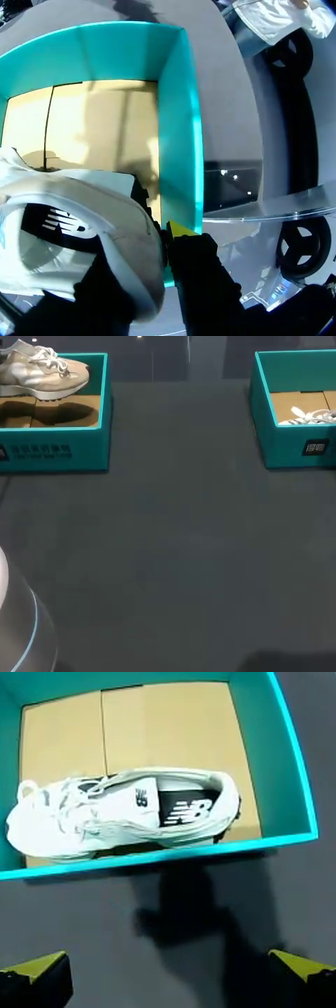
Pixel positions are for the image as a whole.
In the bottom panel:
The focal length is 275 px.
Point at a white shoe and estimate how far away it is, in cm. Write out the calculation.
Position in the image: (116, 813)
Edge pixels: (118, 773), (126, 845)
Size in pixels = sqrt((126 - 118)^2 + (845 - 773)^2) = 72 px
True size: about 7.7 cm
Depth = focal length * true size / size in pixels = 275 * 7.7 / 72 = 29.4 cm
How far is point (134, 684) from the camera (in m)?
0.38
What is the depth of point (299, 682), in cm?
40.4
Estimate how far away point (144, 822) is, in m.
0.27
